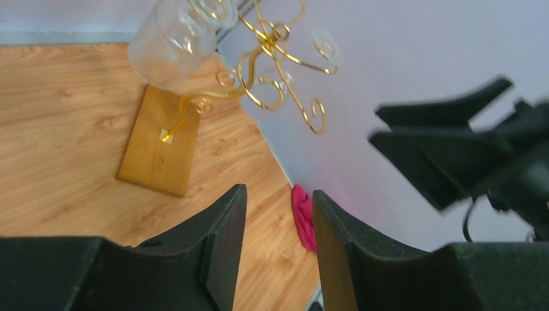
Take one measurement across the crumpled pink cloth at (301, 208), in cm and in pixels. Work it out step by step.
Actual span ≈ 17.1 cm
Endpoints: (299, 184), (306, 248)
Span in the image = sqrt((306 - 299)^2 + (248 - 184)^2) = 64 px
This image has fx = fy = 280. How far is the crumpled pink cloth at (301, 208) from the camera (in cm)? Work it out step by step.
Distance = focal length * actual span / span in the image = 280 * 17.1 / 64 = 74.8 cm
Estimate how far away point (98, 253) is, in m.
0.035
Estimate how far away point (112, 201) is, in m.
0.443
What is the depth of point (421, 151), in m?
0.213
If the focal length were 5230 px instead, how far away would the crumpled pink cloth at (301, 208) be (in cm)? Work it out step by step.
Distance = focal length * actual span / span in the image = 5230 * 17.1 / 64 = 1397.4 cm
